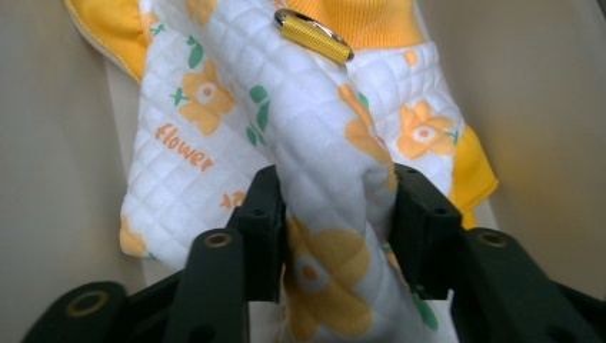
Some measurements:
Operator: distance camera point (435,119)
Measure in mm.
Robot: Approximately 131mm.
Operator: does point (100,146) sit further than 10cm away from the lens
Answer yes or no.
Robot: yes
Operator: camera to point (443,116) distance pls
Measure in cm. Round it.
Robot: Somewhere near 13cm.
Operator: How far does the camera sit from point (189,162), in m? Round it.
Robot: Close to 0.12m.
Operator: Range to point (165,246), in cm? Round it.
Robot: Around 12cm.
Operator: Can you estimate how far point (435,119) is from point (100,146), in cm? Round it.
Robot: Roughly 15cm in a straight line.
